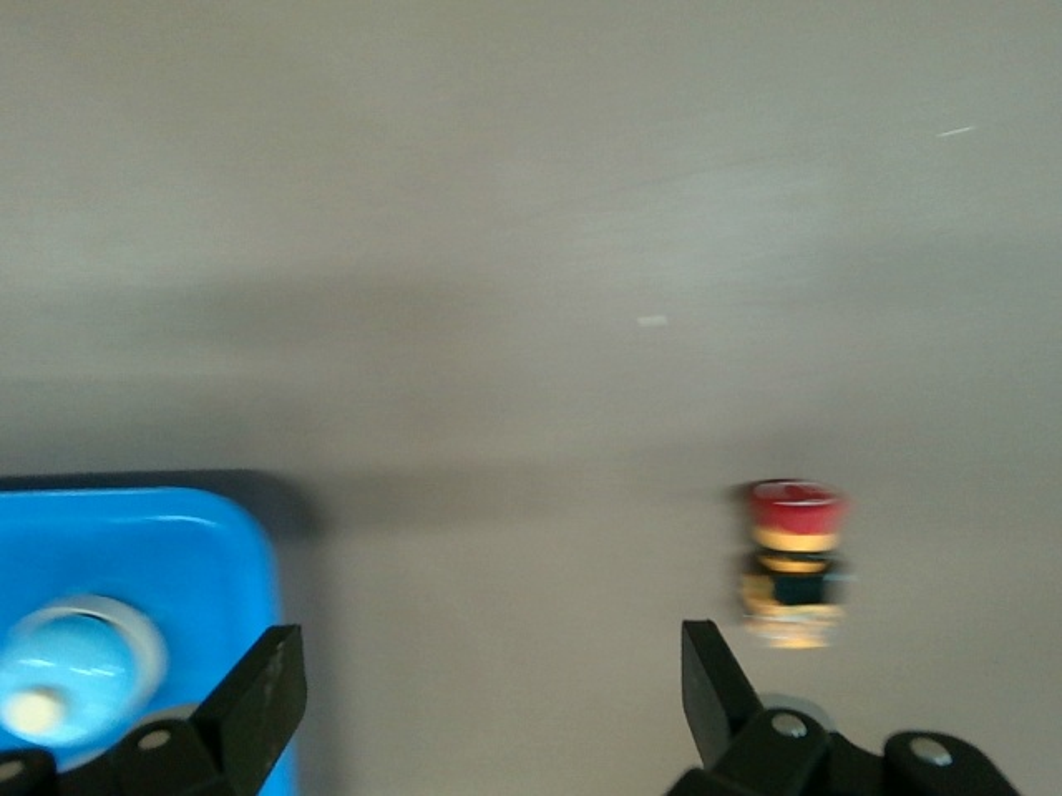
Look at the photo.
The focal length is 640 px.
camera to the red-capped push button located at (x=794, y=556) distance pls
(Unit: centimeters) 30.4 cm.
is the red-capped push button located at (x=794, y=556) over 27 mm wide Yep.
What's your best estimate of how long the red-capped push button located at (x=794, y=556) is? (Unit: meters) 0.082 m.
